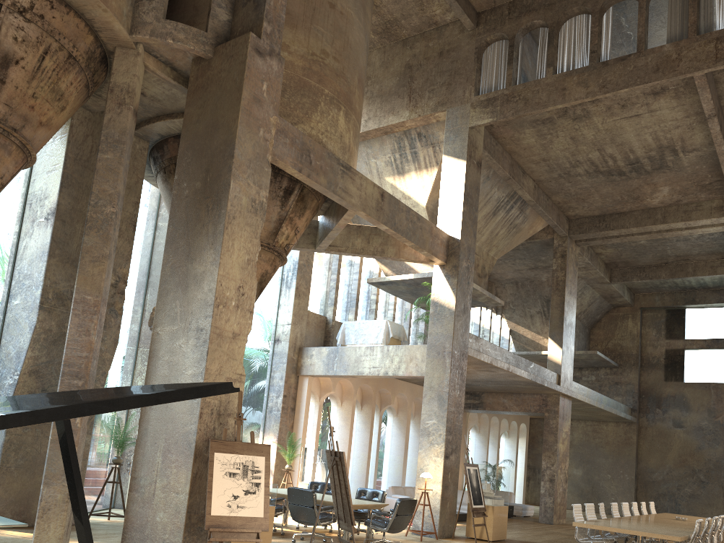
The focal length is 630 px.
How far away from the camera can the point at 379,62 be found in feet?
54.5

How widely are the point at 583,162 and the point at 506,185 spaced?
2094mm

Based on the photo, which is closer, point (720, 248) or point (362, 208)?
point (362, 208)

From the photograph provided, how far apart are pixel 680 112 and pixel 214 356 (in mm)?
11799

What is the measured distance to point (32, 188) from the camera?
1019 cm

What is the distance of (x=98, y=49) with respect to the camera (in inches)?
335

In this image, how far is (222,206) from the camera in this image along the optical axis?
7.63 metres

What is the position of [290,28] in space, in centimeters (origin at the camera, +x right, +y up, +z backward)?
(-113, 383, -1074)

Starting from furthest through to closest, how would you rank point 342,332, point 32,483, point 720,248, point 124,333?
point 124,333
point 720,248
point 342,332
point 32,483

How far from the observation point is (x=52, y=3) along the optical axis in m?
7.69

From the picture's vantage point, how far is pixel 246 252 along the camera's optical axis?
7756 millimetres

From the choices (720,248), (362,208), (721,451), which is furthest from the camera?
(721,451)

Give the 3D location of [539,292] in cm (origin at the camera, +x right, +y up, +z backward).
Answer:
(699, -83, -2516)

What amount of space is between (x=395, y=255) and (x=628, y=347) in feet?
56.6

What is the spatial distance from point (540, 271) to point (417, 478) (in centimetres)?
1312

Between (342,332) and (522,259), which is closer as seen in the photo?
(342,332)

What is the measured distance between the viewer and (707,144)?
1526 centimetres

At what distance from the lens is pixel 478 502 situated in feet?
40.0

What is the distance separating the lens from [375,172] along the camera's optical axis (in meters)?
16.9

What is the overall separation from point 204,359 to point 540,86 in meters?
9.78

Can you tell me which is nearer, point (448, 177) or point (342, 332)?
point (448, 177)

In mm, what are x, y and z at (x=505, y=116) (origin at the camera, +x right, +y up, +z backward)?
(3026, 3228, -13972)

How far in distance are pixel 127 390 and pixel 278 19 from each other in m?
8.62
